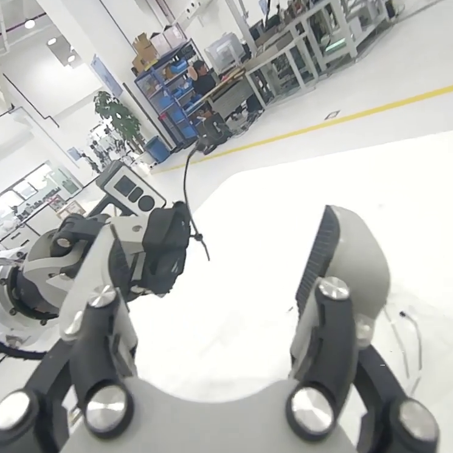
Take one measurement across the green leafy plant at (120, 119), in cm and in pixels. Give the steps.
Real span ≈ 137.4 cm
Opposite edges: (96, 95), (144, 142)
Apparent span = √((144 − 96)² + (142 − 95)²) = 67 px
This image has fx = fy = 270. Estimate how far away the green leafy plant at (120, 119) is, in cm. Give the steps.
Distance = focal length × real span / apparent span = 270 × 137.4 / 67 = 553.7 cm
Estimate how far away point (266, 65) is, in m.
4.09
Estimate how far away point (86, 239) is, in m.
0.17
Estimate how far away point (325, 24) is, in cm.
359.2
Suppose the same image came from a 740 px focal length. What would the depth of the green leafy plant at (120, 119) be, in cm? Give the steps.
Distance = focal length × real span / apparent span = 740 × 137.4 / 67 = 1517.6 cm
